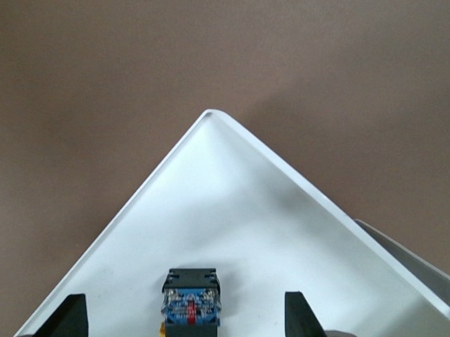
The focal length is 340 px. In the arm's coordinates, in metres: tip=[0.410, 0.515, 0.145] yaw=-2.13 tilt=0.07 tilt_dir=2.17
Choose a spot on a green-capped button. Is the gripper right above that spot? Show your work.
Green-capped button: at (191, 300)
Going straight down, the gripper lands at: (193, 246)
Error right in the image: about -0.001 m
Error up in the image: about -0.023 m
Image right, in the arm's axes = (cos(yaw), sin(yaw)) = (cos(-2.13), sin(-2.13)) = (-0.531, -0.848)
Image up, in the arm's axes = (-sin(yaw), cos(yaw)) = (0.848, -0.531)
Move = error right * image right + error up * image up = -0.001 * (-0.531, -0.848) + (-0.023) * (0.848, -0.531) = (-0.019, 0.013) m
New position = tip + move = (0.410, 0.515) + (-0.019, 0.013) = (0.391, 0.528) m
Length of the move = sqrt((-0.019)^2 + 0.013^2) = 0.023 m
Lined up (within 0.02 m)? 0.023 >= 0.02, so no
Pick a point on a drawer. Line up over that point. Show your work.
Drawer: at (215, 192)
Going straight down, the gripper lands at: (193, 246)
Error right in the image: about 0.014 m
Error up in the image: about 0.038 m
Image right, in the arm's axes = (cos(yaw), sin(yaw)) = (cos(-2.13), sin(-2.13)) = (-0.531, -0.848)
Image up, in the arm's axes = (-sin(yaw), cos(yaw)) = (0.848, -0.531)
Move = error right * image right + error up * image up = 0.014 * (-0.531, -0.848) + 0.038 * (0.848, -0.531) = (0.025, -0.032) m
New position = tip + move = (0.410, 0.515) + (0.025, -0.032) = (0.435, 0.483) m
Length of the move = sqrt(0.025^2 + (-0.032)^2) = 0.041 m
Lined up before the move (within 0.02 m)? 0.041 >= 0.02, so no
